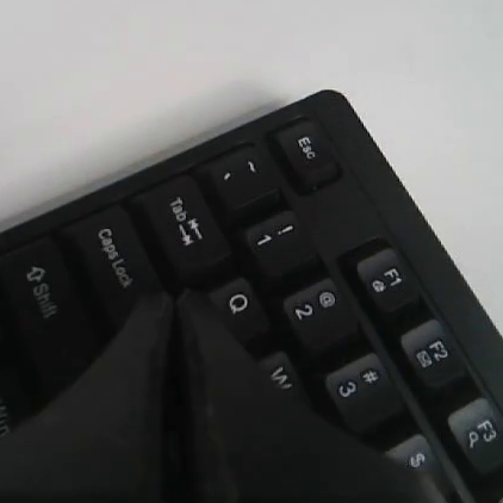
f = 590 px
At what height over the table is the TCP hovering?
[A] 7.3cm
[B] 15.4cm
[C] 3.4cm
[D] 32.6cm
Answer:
C
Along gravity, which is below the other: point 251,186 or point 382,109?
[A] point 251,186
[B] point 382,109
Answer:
B
